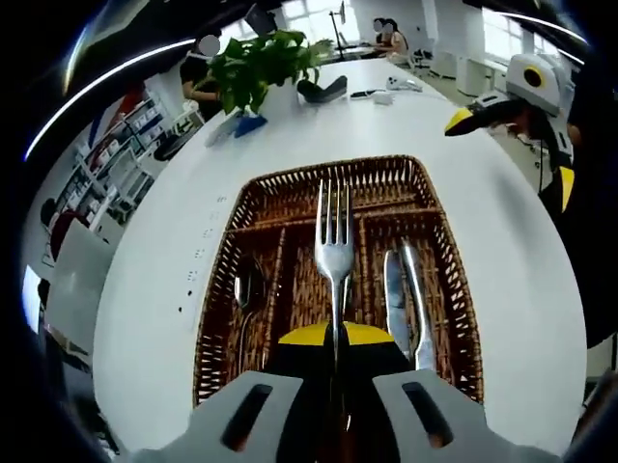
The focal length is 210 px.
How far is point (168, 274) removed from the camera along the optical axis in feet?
0.936

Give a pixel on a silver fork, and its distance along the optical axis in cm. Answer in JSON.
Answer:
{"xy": [335, 258], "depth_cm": 13.0}

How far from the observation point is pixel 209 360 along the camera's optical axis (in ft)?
0.512

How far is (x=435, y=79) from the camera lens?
7.969 ft

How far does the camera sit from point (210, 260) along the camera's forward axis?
0.902ft

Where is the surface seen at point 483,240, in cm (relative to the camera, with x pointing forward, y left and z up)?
(20.0, -19.2, -0.3)

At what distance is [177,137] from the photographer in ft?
4.000

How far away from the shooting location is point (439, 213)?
179 mm

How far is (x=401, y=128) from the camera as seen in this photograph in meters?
0.373

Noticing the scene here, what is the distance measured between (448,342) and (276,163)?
16.10 inches

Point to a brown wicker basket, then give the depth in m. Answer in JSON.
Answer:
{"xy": [218, 298], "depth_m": 0.196}

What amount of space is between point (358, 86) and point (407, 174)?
613 millimetres

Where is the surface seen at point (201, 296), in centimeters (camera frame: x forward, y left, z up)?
(24.1, 18.0, -8.3)

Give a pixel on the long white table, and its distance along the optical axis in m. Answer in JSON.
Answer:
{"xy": [154, 251], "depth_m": 0.338}

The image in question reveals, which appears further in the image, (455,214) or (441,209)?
(455,214)

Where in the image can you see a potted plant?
(257, 66)

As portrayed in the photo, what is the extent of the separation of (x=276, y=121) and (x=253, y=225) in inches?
17.24

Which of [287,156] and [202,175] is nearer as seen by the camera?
[287,156]

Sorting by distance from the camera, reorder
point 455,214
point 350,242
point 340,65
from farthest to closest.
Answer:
point 340,65 > point 455,214 > point 350,242

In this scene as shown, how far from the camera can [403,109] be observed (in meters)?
0.433

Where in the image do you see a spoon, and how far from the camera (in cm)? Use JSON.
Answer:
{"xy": [245, 291], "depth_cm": 21.2}

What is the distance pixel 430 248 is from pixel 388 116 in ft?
1.230
